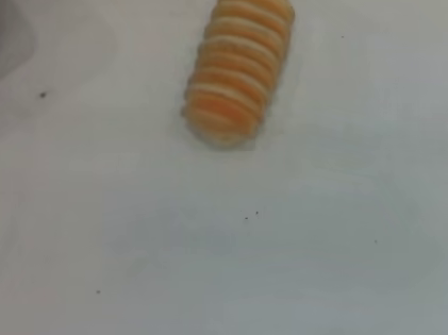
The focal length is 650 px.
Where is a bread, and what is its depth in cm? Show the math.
Position in the image: (244, 48)
Edge pixels: (199, 48), (278, 74)
Span in pixels = √((278 - 199)² + (74 - 48)²) = 83 px
Actual span ≈ 6.2 cm
Depth = focal length × actual span / span in pixels = 650 × 6.2 / 83 = 48.6 cm
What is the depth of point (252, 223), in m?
0.467
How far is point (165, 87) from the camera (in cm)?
51.7
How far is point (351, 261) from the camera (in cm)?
45.5
